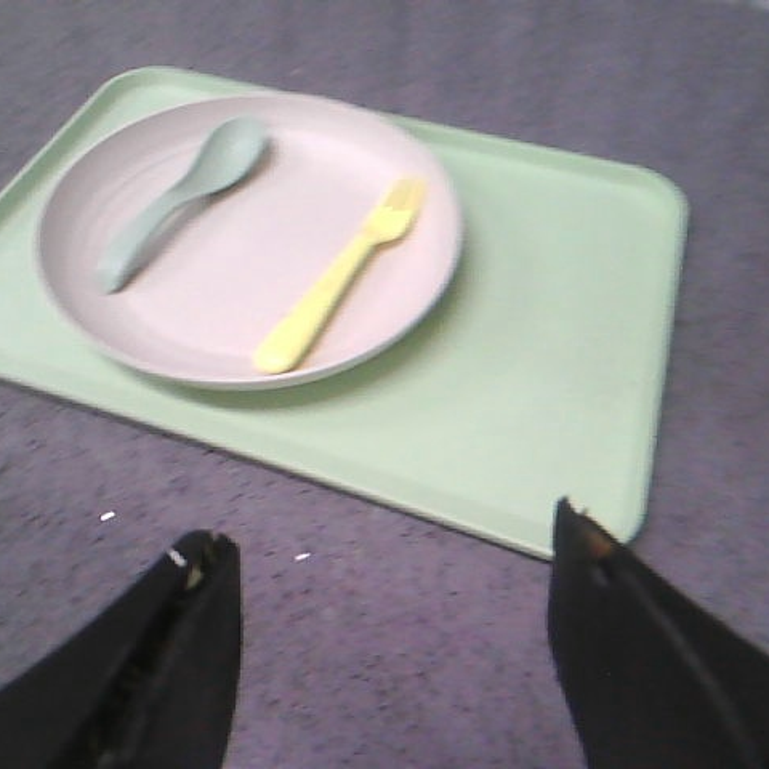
To hide the part of the pinkish-cream plate at (189, 321), which half of the photo should you cover, the right or left?
Answer:
left
Pulling the light green tray at (516, 401) toward the side edge of the photo it's closest to: right or left?
Answer:
right
